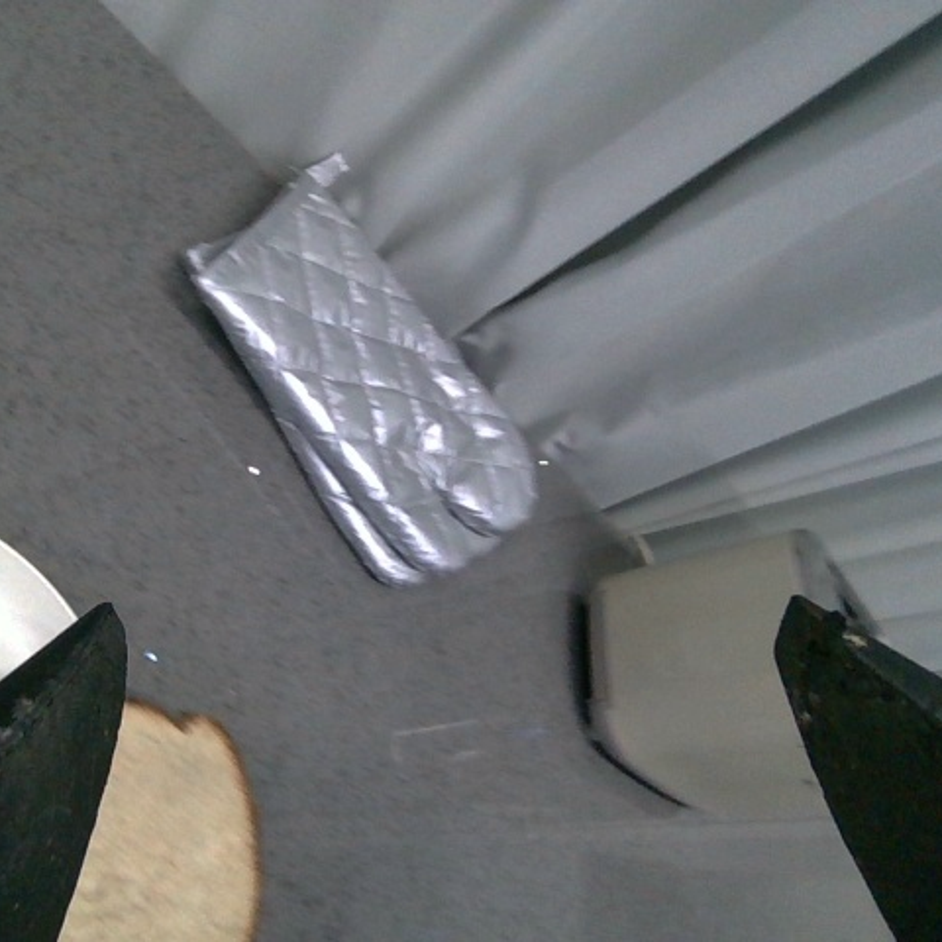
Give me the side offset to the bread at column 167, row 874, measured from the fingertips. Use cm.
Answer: Laterally, the bread at column 167, row 874 lies away from the gripper tips by 8.0 centimeters to the left.
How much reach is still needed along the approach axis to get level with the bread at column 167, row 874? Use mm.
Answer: Looking down the gripper's axis, the fingertips are behind the bread at column 167, row 874 by 85 millimeters.
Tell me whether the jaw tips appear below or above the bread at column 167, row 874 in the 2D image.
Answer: The jaw tips appear above the bread at column 167, row 874 in the 2D image.
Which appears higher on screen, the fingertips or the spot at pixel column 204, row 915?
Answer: In the picture, the fingertips appear higher than the spot at pixel column 204, row 915.
